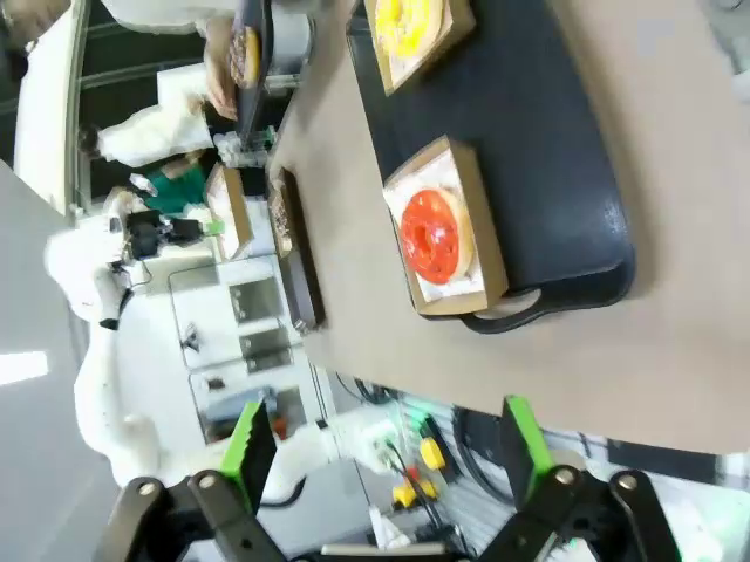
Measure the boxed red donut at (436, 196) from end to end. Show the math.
Physical span ≈ 15.0 cm
Edge pixels: (422, 150), (467, 312)
Apparent span = √((467 − 422)² + (312 − 150)²) = 168 px
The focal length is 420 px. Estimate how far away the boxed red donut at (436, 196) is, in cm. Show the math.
Depth = focal length × physical span / apparent span = 420 × 15.0 / 168 = 37.5 cm
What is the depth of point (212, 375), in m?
4.195
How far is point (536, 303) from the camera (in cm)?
30.0
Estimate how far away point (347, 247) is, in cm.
70.9
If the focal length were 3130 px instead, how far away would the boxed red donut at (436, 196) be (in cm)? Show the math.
Depth = focal length × physical span / apparent span = 3130 × 15.0 / 168 = 279.5 cm
